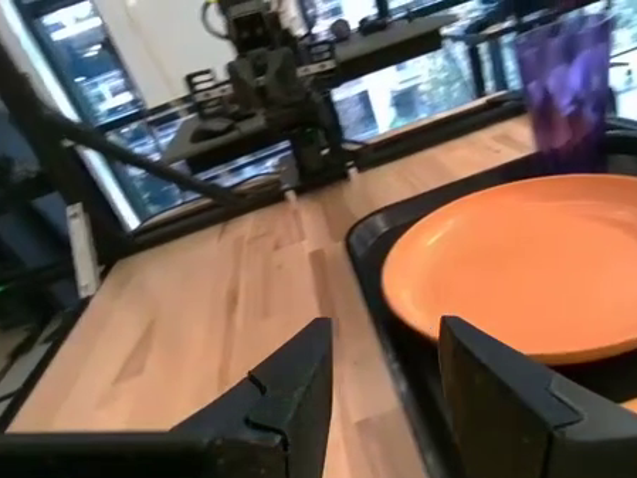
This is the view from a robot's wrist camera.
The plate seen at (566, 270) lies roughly 32.2 cm from the fingertips.
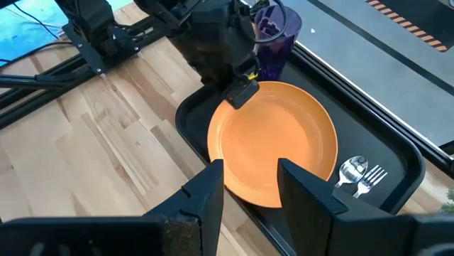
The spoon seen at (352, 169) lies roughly 43.8 cm from the fingertips.
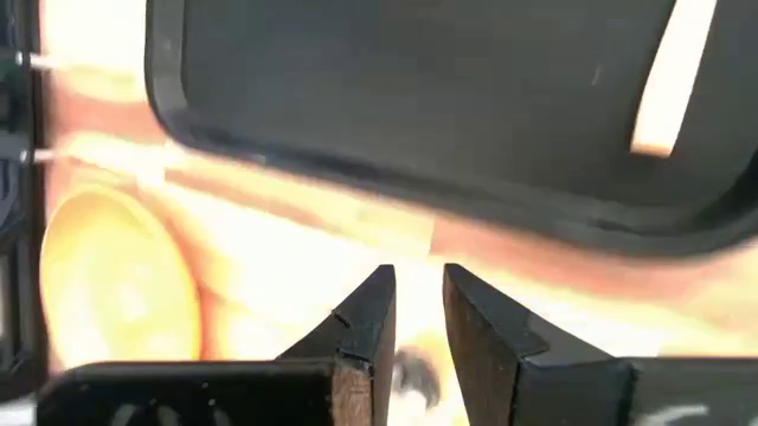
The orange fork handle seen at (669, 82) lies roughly 17.7 cm from the fingertips.
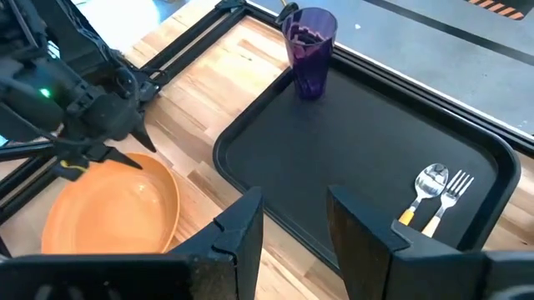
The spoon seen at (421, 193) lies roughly 42.3 cm from the fingertips.
